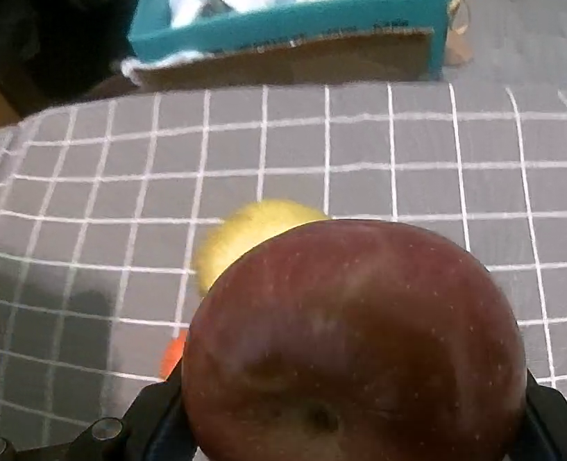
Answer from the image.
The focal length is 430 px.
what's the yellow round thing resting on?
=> The grey checked cloth.
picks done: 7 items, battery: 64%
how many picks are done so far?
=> 7 items
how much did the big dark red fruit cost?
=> Can't tell the price of the fruit from a photo.
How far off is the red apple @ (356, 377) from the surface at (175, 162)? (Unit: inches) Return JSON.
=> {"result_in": 9.3}
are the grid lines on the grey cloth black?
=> No, they're white.
